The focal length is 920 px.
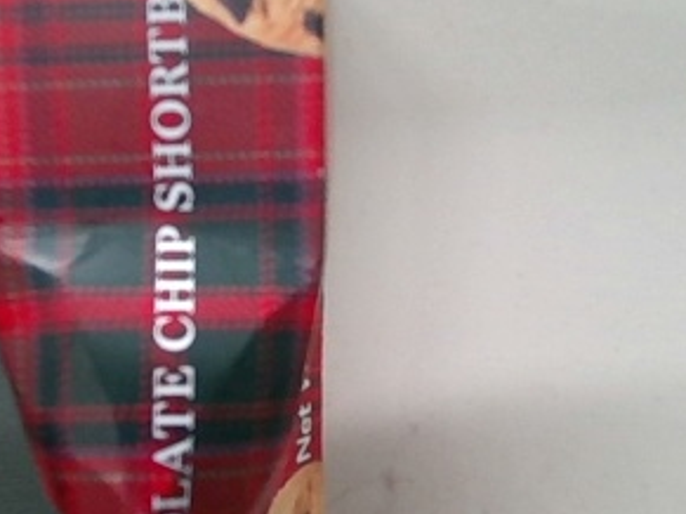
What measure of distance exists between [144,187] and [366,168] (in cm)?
12.3

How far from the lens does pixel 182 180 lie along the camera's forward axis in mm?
84

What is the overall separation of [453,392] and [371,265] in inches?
1.36

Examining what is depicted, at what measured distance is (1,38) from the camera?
0.265 ft

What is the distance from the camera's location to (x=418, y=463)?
0.686 feet

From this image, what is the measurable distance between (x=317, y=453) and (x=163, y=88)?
0.339 feet

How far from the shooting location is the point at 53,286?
0.08 meters

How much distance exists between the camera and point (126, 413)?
0.08 meters

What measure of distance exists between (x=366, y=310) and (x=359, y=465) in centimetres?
3.6

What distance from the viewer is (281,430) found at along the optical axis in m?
0.09

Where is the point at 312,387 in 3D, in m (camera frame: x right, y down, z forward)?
(-0.006, 0.025, 0.176)

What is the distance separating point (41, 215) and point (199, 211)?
0.048ft

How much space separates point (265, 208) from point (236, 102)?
0.40 inches

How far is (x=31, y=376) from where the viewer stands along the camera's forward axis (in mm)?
82

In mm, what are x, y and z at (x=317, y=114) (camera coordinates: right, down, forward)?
(-3, -13, 86)

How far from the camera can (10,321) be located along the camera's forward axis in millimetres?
82

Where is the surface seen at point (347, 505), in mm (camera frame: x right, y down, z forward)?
(1, 57, 208)

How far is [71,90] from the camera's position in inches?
3.21
